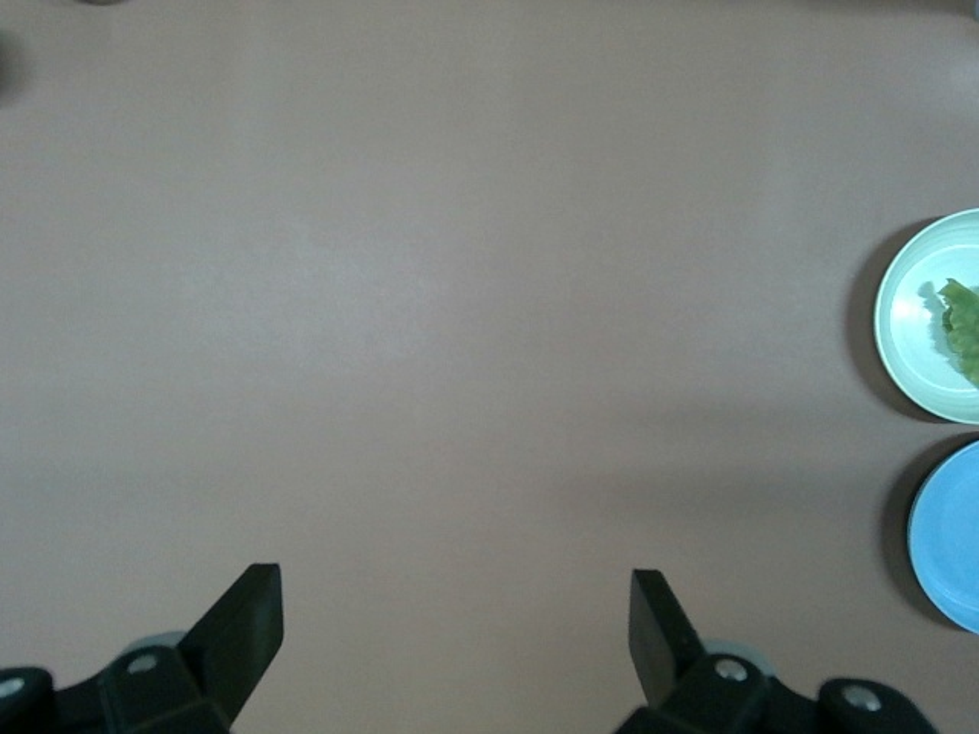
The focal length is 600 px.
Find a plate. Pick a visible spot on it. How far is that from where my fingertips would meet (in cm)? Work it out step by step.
Where the fingertips would meet: at (457, 597), depth ~ 16.4 cm
Plate: at (939, 253), depth ~ 54.5 cm
Forward = object depth - fingertip depth = 54.5 - 16.4 = 38.1 cm
Right of the fingertips ~ 42.4 cm
Down from the fingertips ~ -17.4 cm
Straight-line distance = sqrt(forward**2 + right**2 + down**2) = sqrt(38.1**2 + 42.4**2 + (-17.4)**2) = 59.6 cm
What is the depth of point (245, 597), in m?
0.13
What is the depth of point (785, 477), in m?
0.56
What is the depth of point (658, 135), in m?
0.56
